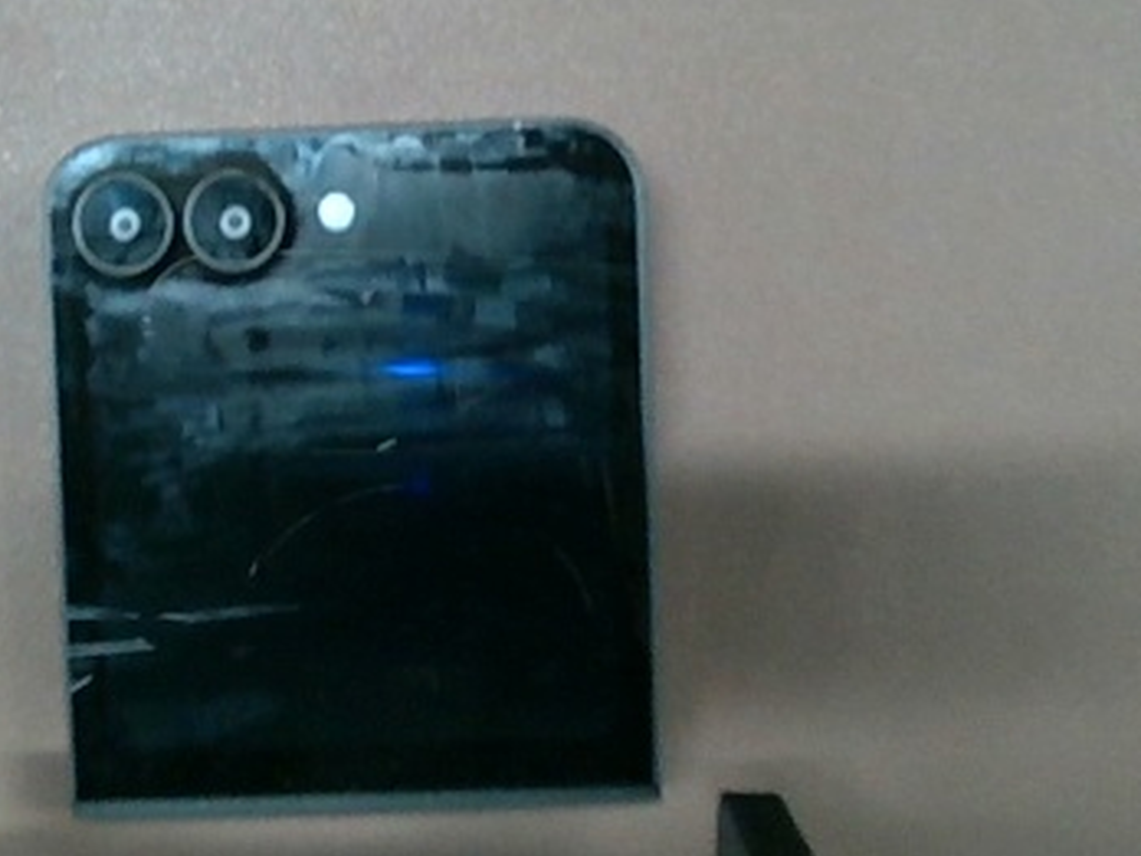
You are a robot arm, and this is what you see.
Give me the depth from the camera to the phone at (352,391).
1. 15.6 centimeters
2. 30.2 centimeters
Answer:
1.
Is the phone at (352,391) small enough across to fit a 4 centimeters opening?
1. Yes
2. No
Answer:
2.
